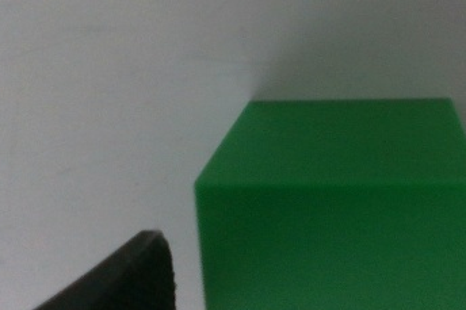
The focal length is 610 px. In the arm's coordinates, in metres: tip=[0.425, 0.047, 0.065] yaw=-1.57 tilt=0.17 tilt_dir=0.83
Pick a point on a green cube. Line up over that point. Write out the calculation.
Green cube: pixel (340, 225)
Where the gripper would land: (359, 275)
Error right in the picture ≈ -0.004 m
Error up in the picture ≈ 0.010 m
Picture right, in the arm's axes = (cos(yaw), sin(yaw)) = (cos(-1.57), sin(-1.57)) = (0.001, -1.000)
Picture up, in the arm's axes = (-sin(yaw), cos(yaw)) = (1.000, 0.001)
Move = error right * picture right + error up * picture up = -0.004 * (0.001, -1.000) + 0.010 * (1.000, 0.001) = (0.010, 0.004) m
New position = tip + move = (0.425, 0.047) + (0.010, 0.004) = (0.435, 0.051) m
Length of the move = sqrt(0.010^2 + 0.004^2) = 0.011 m
Lined up before moving (within 0.02 m)? 0.011 < 0.02, so yes
